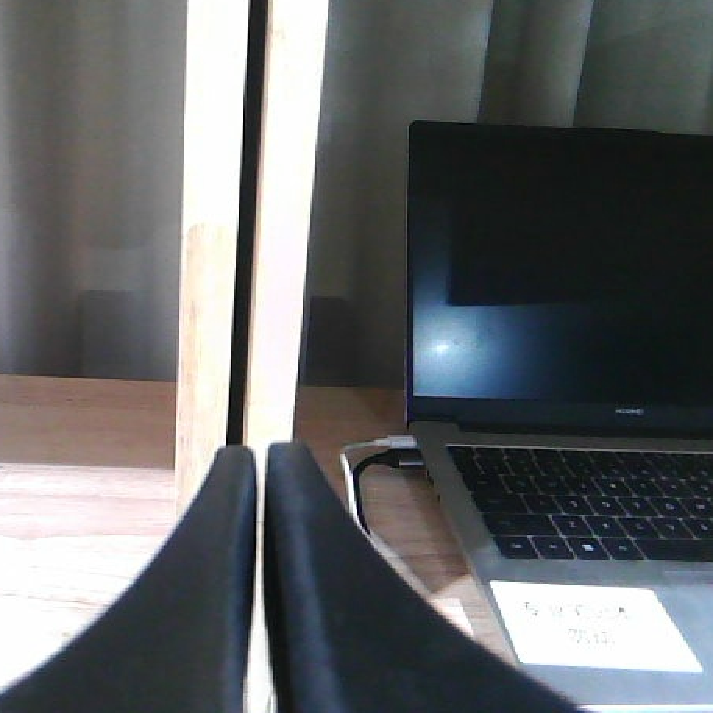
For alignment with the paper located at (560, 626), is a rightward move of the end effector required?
Yes.
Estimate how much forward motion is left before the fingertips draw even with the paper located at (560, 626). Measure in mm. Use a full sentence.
Moving straight along its axis, the tool tip reaches the level of the paper located at (560, 626) after 169 mm.
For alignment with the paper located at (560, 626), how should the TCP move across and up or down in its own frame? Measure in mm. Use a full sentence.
The sideways and vertical offset from the gripper's axis to the paper located at (560, 626) is 142 mm right and 194 mm down.
